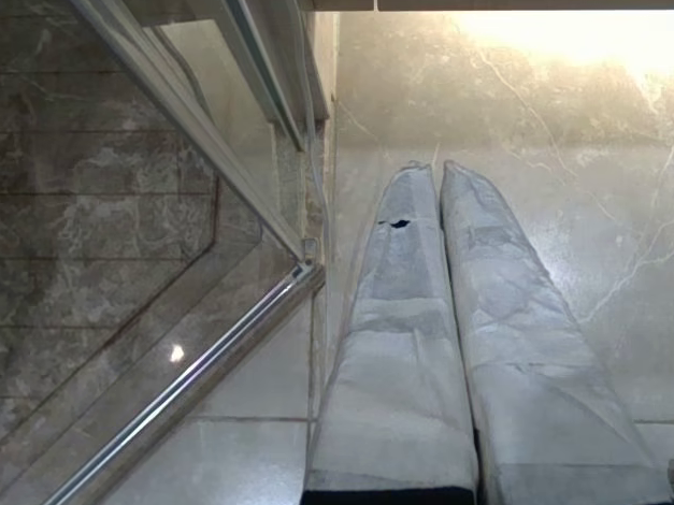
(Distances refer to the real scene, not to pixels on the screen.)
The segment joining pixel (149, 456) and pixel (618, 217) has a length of 61.5 centimeters.
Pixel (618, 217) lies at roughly 82.7 centimeters from the camera.
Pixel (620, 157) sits 84.1 centimeters from the camera.
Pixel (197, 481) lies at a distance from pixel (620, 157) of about 63.0 centimeters.
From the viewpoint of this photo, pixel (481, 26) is 89.5 centimeters away.
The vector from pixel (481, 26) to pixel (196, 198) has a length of 42.8 centimeters.
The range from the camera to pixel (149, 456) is 81.3 centimeters.
